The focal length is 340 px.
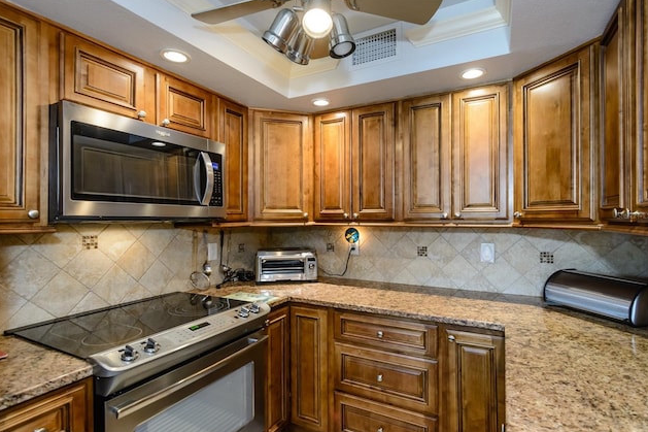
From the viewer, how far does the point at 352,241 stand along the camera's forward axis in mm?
2710

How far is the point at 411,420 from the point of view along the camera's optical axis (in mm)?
1846

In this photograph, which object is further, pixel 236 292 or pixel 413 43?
pixel 236 292

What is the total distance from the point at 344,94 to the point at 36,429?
2.09 metres

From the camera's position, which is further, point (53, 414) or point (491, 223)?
point (491, 223)

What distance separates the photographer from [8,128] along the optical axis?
1.25m

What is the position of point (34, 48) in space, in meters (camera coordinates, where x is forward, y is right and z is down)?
(1.31, -1.12, -0.65)

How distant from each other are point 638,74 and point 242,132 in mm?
2027

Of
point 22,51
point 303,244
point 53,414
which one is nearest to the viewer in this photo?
point 53,414

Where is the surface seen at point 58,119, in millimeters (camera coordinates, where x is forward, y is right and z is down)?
(1333, -1042, -380)

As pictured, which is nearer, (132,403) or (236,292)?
(132,403)

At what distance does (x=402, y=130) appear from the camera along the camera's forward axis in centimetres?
222

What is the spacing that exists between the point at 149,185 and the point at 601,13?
2.03m

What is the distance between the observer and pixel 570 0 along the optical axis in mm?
1253

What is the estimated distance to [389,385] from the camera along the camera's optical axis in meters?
1.91

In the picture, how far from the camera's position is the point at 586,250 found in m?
1.98

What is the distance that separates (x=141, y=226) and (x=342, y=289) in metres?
1.33

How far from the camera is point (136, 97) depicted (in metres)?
1.66

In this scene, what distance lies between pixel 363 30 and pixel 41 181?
1773 millimetres

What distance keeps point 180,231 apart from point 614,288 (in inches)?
94.7

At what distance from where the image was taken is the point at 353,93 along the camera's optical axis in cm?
216

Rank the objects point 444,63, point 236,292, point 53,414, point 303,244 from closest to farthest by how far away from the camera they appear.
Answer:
1. point 53,414
2. point 444,63
3. point 236,292
4. point 303,244

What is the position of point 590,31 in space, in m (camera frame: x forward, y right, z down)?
(1.44, 1.13, -0.78)
